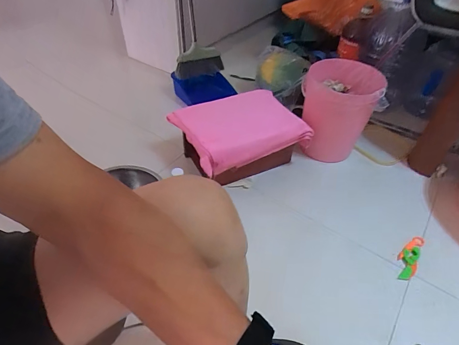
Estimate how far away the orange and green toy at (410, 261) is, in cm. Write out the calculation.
Edges: (415, 236), (403, 280)
True size ≈ 13.0 cm
Apparent size = sqrt((415 - 403)^2 + (280 - 236)^2) = 46 px
Focal length ≈ 310 px
Distance from the camera = focal length * true size / apparent size = 310 * 13.0 / 46 = 87.6 cm
